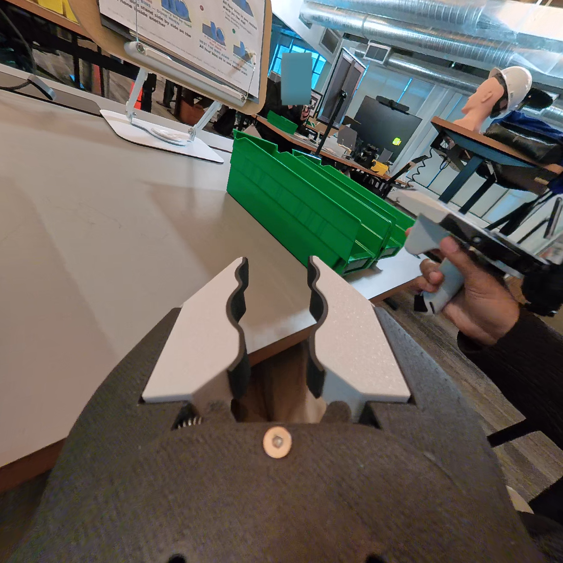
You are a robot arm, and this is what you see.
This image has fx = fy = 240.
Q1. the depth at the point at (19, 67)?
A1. 226 cm

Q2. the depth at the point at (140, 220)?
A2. 28 cm

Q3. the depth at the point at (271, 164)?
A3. 35 cm

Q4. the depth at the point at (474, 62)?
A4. 409 cm

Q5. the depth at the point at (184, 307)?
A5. 9 cm

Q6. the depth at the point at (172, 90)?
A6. 406 cm

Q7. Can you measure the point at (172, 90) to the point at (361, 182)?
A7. 361 cm

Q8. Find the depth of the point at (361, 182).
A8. 402 cm

